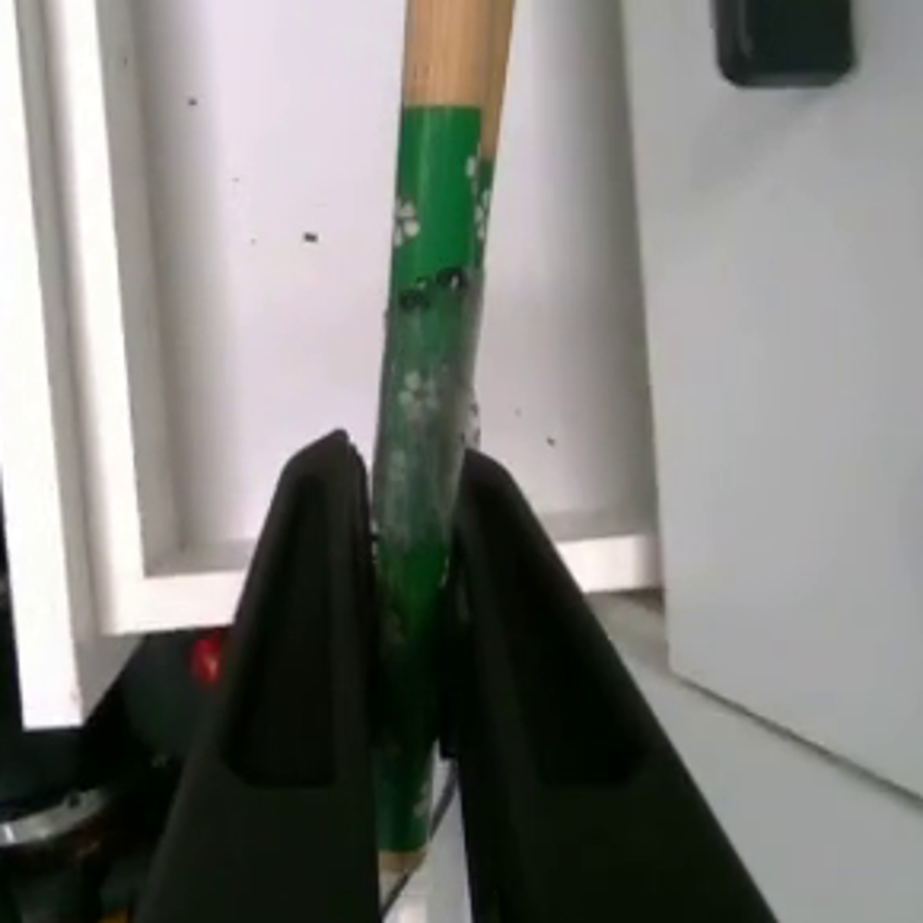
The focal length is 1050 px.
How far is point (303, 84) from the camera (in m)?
0.455
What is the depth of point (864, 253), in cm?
19.1
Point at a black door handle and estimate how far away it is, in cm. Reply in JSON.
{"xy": [778, 1], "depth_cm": 18.4}
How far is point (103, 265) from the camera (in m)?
0.331
